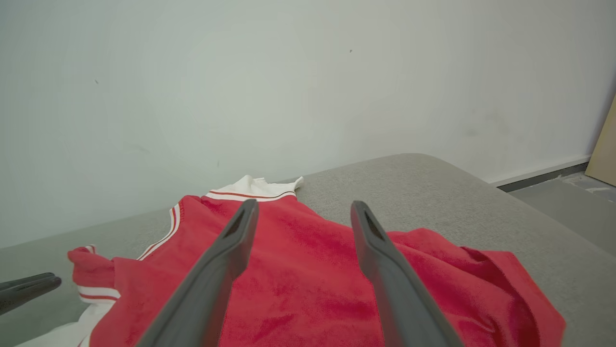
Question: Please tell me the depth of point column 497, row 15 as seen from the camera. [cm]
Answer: Roughly 54.2 cm from the viewpoint.

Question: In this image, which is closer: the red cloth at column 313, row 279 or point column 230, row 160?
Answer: Looks like the red cloth at column 313, row 279.

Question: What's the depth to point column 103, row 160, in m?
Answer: That's 0.556 m.

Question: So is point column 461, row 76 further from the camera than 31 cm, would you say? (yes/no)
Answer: yes

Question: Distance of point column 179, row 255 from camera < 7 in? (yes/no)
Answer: no

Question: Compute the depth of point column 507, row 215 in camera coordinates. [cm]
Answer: Roughly 27.4 cm from the viewpoint.

